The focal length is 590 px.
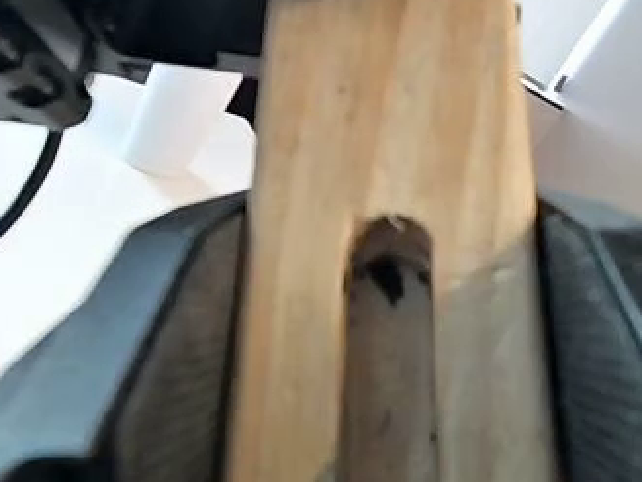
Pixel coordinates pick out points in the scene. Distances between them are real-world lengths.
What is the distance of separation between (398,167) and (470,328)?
2.5 cm

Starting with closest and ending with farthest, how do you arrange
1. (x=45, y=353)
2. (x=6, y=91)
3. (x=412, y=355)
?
1. (x=45, y=353)
2. (x=412, y=355)
3. (x=6, y=91)

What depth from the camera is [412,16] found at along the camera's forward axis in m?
0.088

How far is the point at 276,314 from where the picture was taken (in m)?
0.079

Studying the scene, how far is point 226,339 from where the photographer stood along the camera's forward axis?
0.260ft

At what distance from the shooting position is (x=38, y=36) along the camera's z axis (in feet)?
0.360

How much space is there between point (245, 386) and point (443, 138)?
0.043m

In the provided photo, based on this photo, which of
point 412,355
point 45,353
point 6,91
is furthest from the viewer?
point 6,91

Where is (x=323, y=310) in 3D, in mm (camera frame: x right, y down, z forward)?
(1, 9, 79)

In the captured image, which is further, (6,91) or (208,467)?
(6,91)

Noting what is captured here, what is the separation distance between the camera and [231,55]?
13.6 cm

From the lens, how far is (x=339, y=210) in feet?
0.272

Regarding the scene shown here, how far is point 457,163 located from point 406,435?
0.123 ft

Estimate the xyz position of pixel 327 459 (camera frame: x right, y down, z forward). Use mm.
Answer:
(1, 26, 74)

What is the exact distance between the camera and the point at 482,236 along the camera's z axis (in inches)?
3.13

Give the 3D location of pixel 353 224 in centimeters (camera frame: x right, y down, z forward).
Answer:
(0.5, -0.2, 8.2)

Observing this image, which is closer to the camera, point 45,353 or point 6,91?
point 45,353

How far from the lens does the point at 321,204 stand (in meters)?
0.083

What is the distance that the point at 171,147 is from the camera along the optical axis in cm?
63.5

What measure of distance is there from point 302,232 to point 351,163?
0.012 metres

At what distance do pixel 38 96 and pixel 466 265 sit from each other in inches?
3.57
